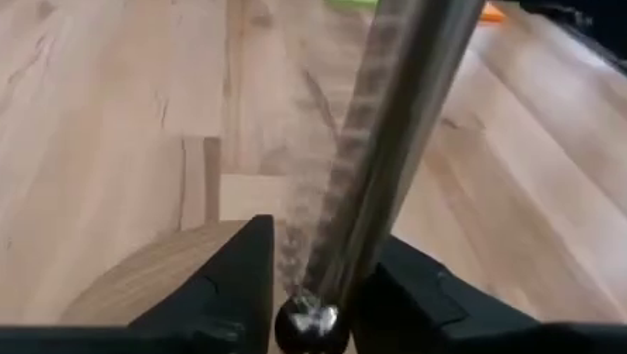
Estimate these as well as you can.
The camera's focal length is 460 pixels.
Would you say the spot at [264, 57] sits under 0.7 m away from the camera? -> yes
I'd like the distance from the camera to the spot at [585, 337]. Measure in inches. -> 1.5
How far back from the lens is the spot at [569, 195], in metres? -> 0.309
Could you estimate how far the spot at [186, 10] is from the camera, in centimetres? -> 41.4
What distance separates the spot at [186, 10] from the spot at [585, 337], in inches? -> 17.1
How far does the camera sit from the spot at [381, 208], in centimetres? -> 6.7
